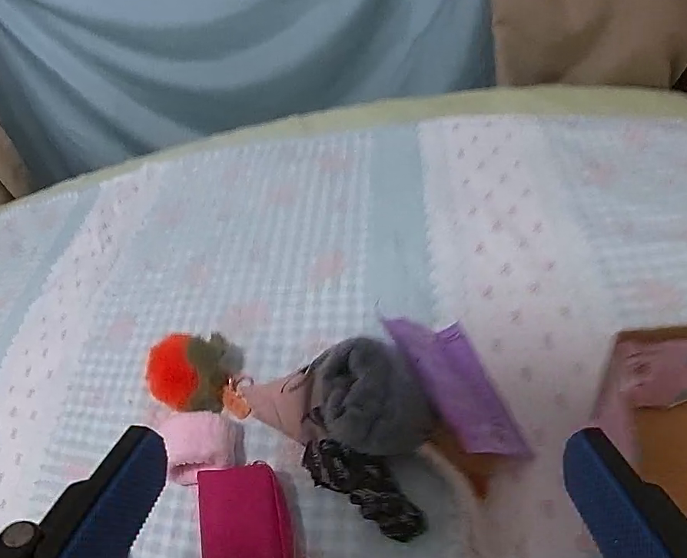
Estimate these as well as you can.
[request] Pixel column 320, row 283 or pixel column 210, row 366, which one's closer?
[reply] Pixel column 210, row 366.
[request] Estimate the distance between the camera and pixel column 500, row 250.
[reply] 0.444m.
[request] Which of these two is further from the camera: pixel column 339, row 151, pixel column 293, row 502?
[reply] Pixel column 339, row 151.
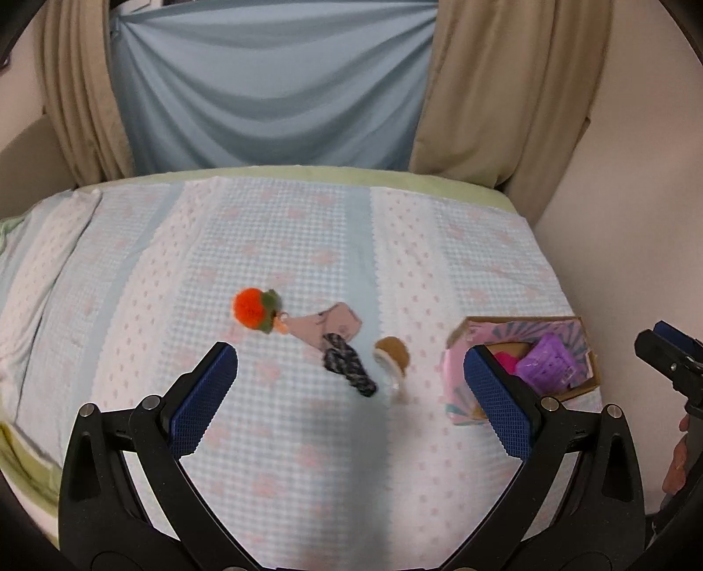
[request] Pixel column 234, row 484 or pixel column 247, row 133, which one's closer?
[reply] Pixel column 234, row 484.
[request] Estimate the distance between the camera and pixel column 258, row 100.
[reply] 0.740m.
[request] Which of these two is further from the camera: pixel column 313, row 265, pixel column 395, row 369?
[reply] Pixel column 313, row 265.
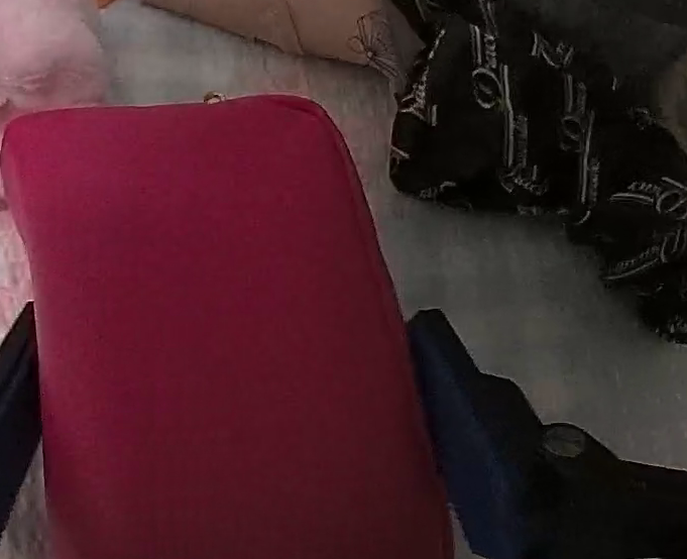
[request] Pixel column 614, row 494 or pixel column 470, row 246, which one's closer?
[reply] Pixel column 614, row 494.
[request] Estimate the distance between the camera and pixel column 224, row 386.
[reply] 0.090m.
[request] Which of these two is further from the camera: pixel column 580, row 123, pixel column 575, row 499?
[reply] Pixel column 580, row 123.
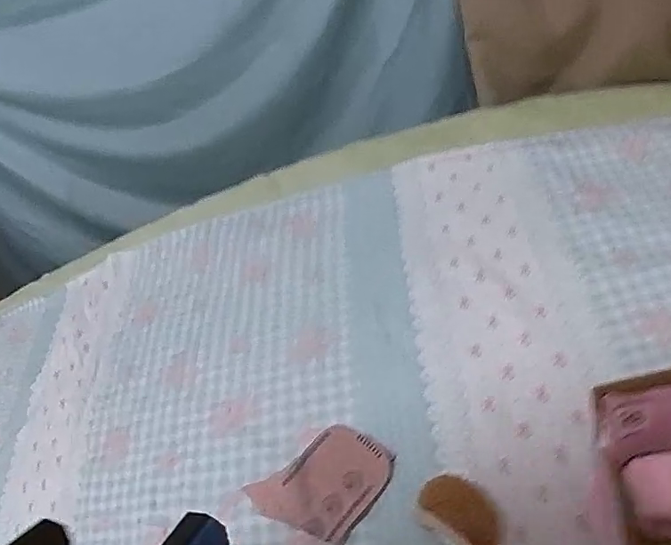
[request] Pixel column 84, row 97 or pixel column 41, row 493, which one's closer?
[reply] Pixel column 41, row 493.
[request] Estimate the distance between the camera and pixel column 312, row 292.
[reply] 0.596m.
[request] Which of these two is further from the camera: pixel column 44, row 216, pixel column 394, row 192?
[reply] Pixel column 44, row 216.
